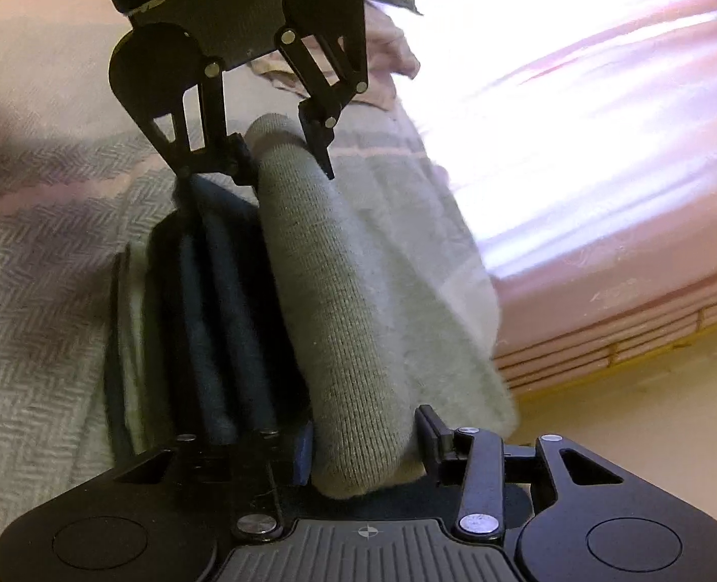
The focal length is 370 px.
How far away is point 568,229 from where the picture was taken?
4.797 ft

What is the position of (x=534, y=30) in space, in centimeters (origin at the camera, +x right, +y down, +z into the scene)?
(73.8, -113.9, 119.5)

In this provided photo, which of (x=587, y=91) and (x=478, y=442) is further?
(x=587, y=91)

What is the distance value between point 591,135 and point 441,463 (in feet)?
5.468

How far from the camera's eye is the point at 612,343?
1.498 m

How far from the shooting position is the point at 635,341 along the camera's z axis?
1449 millimetres

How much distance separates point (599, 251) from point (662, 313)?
0.462 m

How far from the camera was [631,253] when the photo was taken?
1346 mm

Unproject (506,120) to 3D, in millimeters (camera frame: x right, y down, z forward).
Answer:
(627, -743, 1411)

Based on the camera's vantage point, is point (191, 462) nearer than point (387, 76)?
Yes

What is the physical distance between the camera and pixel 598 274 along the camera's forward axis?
57.32 inches

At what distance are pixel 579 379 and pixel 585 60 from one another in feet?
4.966

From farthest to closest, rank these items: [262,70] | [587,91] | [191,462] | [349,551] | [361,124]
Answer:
[587,91], [361,124], [262,70], [191,462], [349,551]

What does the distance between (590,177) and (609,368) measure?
0.925 meters

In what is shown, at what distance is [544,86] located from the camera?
1277 millimetres

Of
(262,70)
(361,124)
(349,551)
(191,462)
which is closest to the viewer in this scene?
(349,551)

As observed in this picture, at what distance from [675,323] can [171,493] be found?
203.6 centimetres

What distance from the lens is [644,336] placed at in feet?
4.673

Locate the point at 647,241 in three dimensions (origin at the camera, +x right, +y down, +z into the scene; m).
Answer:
(1.262, -0.249, 1.287)

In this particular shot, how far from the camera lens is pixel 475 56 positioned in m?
1.357

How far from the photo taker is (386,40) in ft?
2.343

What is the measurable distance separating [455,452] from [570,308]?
1.744m

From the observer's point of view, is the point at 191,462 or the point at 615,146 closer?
the point at 191,462
